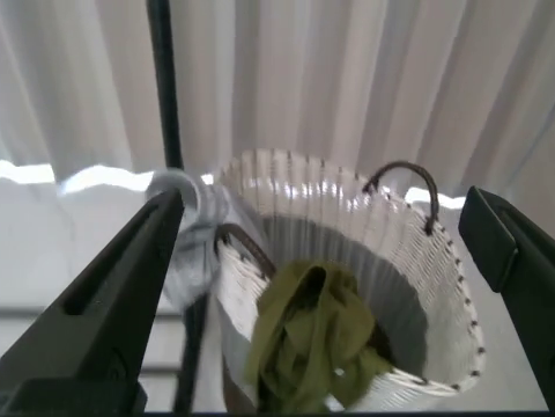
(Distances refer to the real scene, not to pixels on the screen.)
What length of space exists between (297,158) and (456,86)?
2.318ft

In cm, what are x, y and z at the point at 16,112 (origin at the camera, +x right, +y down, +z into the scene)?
(-85.5, -31.3, 125.2)

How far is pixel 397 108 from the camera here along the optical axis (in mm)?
1183

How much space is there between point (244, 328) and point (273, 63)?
84.6 centimetres

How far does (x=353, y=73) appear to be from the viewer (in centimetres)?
114.0

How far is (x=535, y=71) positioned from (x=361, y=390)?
3.864 ft

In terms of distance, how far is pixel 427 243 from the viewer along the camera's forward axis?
0.594 metres

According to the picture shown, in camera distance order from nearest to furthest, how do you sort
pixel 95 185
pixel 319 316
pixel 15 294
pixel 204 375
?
pixel 319 316 → pixel 204 375 → pixel 15 294 → pixel 95 185

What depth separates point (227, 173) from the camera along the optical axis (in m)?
0.672

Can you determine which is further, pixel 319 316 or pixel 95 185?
pixel 95 185

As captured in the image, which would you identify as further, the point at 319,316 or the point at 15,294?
the point at 15,294

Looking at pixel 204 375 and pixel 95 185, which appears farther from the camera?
pixel 95 185

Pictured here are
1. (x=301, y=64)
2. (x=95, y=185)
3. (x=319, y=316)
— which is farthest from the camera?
(x=95, y=185)

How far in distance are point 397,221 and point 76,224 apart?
0.981m

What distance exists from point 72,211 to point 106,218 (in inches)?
4.61

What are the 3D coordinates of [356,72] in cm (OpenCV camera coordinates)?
(24.3, -41.6, 113.2)

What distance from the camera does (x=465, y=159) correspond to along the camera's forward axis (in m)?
1.308

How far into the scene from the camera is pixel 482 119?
3.966ft

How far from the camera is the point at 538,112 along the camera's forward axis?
1180mm

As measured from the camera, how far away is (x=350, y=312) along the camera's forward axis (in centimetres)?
39.9

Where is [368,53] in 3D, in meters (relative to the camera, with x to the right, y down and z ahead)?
(0.268, -0.454, 1.085)

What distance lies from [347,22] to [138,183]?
0.865 m

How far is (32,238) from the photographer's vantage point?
1.117 metres
